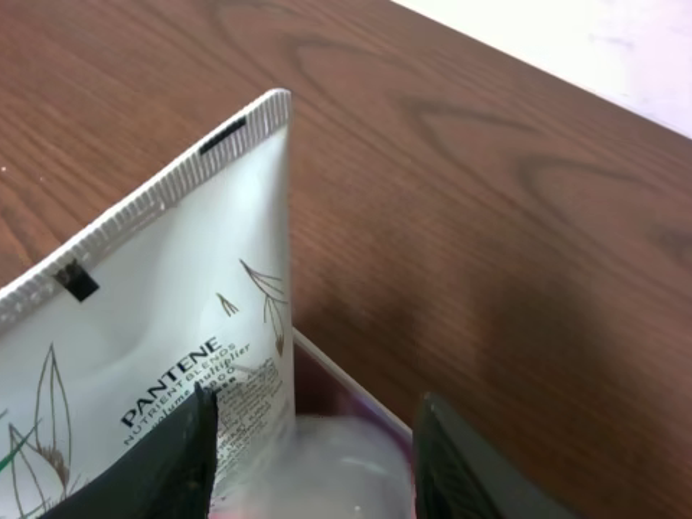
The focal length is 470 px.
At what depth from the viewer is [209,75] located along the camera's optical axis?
1.133 ft

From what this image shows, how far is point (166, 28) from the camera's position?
36.3 cm

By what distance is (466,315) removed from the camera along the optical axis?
0.285m

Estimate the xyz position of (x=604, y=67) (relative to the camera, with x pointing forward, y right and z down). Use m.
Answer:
(0.363, 0.194, -0.145)

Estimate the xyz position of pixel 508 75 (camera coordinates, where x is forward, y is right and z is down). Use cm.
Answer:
(38.2, 12.9, -14.7)

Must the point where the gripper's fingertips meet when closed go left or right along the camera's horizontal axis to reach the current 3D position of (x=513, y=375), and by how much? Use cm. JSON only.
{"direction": "right", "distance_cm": 10.1}

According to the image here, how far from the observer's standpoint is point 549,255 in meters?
0.311

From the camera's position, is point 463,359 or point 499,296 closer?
point 463,359

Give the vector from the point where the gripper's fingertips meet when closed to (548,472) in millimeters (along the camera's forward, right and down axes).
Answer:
(156, 112, 77)

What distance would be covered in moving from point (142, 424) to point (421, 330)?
8.03 inches

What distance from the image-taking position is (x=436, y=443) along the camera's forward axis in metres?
0.080

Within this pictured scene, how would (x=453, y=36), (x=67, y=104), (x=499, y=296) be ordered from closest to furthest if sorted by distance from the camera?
(x=499, y=296), (x=67, y=104), (x=453, y=36)

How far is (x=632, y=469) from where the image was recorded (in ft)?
0.844

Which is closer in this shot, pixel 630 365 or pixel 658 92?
pixel 630 365

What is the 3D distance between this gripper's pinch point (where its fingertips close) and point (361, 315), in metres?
0.182

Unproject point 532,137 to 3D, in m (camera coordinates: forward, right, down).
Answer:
(0.355, 0.137, -0.090)

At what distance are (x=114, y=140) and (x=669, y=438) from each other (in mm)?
384

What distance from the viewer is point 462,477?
68 millimetres

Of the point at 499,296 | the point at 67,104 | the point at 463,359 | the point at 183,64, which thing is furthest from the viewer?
the point at 183,64

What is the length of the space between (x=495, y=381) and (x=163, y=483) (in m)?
0.236

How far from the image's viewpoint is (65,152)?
0.987 ft

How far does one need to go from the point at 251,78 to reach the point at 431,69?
142 millimetres

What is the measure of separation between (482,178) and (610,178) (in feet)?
0.313

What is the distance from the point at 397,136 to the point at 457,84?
76 mm

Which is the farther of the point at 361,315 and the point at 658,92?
the point at 658,92

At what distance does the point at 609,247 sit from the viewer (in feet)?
1.048

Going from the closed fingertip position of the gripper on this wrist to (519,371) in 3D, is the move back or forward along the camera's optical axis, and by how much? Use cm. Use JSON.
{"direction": "forward", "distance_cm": 17.9}
